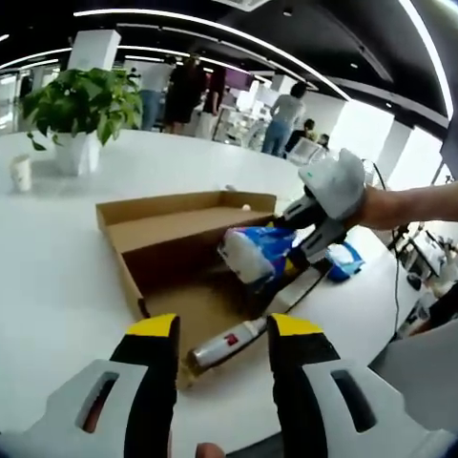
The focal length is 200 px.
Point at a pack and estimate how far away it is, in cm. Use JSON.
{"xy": [256, 253], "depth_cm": 25.2}
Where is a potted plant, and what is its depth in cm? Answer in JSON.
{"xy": [77, 105], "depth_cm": 29.5}
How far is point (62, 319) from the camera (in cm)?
18.0
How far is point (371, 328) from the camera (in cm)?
31.7
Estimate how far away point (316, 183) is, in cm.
21.1
